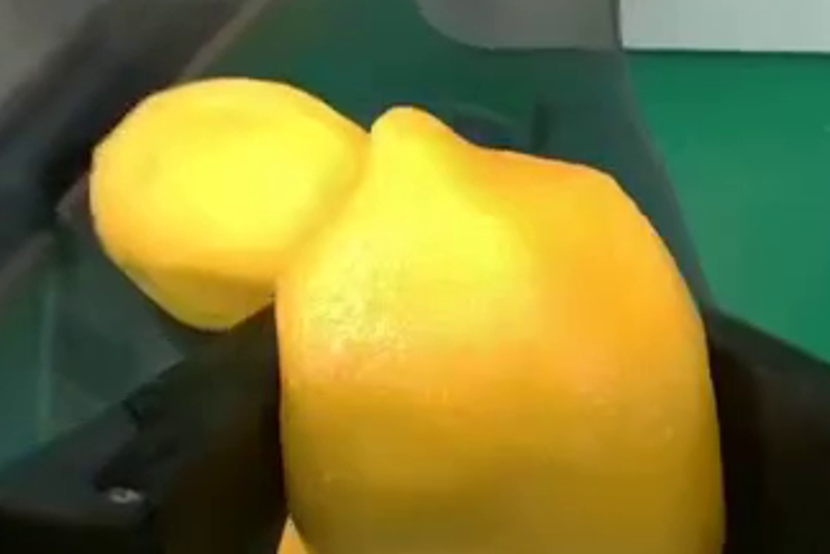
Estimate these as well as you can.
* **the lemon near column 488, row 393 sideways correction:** Left by 0.3 cm
